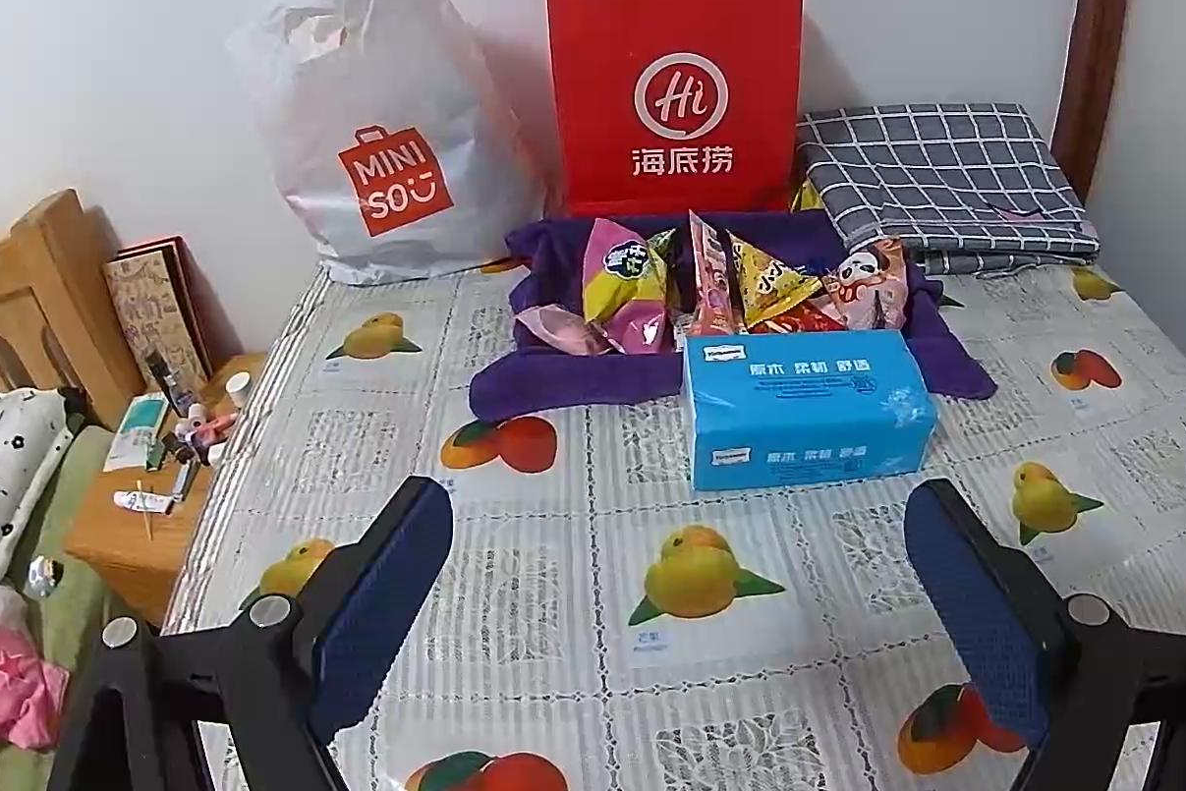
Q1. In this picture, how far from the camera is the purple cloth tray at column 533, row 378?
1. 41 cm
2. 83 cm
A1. 1

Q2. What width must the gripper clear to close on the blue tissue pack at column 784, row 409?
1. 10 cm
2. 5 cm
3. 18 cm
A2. 1

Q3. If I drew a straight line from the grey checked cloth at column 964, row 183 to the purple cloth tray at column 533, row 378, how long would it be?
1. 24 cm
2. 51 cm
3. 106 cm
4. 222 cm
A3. 2

